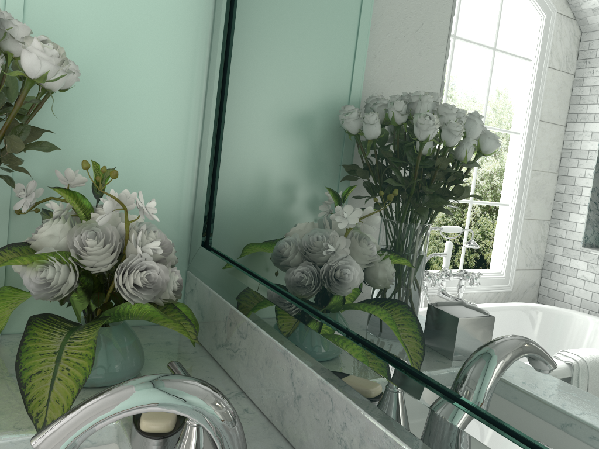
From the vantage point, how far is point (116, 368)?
90 centimetres

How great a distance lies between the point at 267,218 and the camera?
93 centimetres

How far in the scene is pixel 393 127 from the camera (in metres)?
0.65

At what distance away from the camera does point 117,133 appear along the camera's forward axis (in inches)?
44.5

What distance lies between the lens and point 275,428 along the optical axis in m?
0.84

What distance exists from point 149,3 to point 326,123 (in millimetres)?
592

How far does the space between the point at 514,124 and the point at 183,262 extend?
0.92 m

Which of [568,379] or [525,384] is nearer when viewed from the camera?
[568,379]

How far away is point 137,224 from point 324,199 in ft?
1.20

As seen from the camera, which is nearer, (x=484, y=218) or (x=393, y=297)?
(x=484, y=218)

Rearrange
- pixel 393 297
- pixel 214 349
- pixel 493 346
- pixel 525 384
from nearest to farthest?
pixel 525 384 → pixel 493 346 → pixel 393 297 → pixel 214 349

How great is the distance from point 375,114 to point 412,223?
16cm

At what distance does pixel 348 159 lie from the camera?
73cm

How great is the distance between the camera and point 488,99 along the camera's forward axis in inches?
20.6

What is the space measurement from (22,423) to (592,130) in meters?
0.83

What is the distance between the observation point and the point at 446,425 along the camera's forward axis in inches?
20.8

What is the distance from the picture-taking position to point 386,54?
26.3 inches

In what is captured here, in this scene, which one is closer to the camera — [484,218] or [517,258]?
[517,258]

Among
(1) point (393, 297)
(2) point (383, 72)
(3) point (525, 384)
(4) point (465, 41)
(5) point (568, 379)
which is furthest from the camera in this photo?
(2) point (383, 72)

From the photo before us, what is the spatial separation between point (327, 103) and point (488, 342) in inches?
16.6

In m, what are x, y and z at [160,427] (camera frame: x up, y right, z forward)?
(-0.31, -0.19, 0.72)

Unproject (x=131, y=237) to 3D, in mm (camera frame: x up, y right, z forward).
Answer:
(-57, -279, 863)

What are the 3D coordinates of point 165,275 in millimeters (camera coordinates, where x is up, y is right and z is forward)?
(-125, -231, 891)
